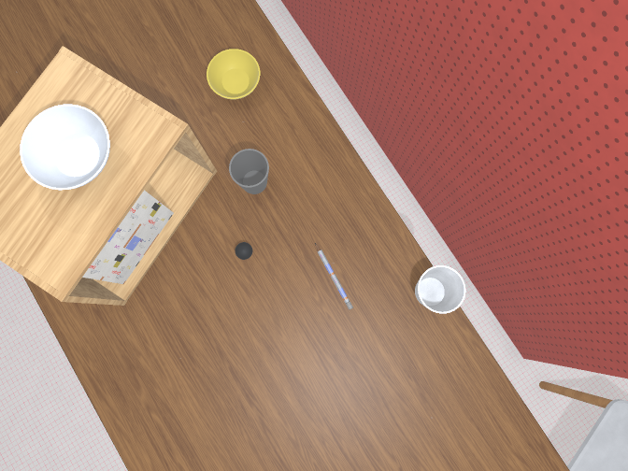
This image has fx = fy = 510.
### How far from the camera would you say the pencil seen at <334, 278> is?
[A] 218.3 centimeters [B] 475.3 centimeters [C] 46.1 centimeters [D] 100.3 centimeters
D

### How far into the scene is the ball seen at <243, 250>, counting from the camera?
[A] 98.3 centimeters [B] 207.1 centimeters
A

### How far is the cup seen at <249, 170> from where the picture was taken?
[A] 50.6 centimeters [B] 103.7 centimeters
B

### Which is at less depth: the spot at <152, 341> or the spot at <344, 99>?
[A] the spot at <344, 99> [B] the spot at <152, 341>
B

### Quick one: depth of the spot at <458, 303>?
[A] 11.5 centimeters [B] 23.0 centimeters [C] 92.7 centimeters [D] 46.2 centimeters
C

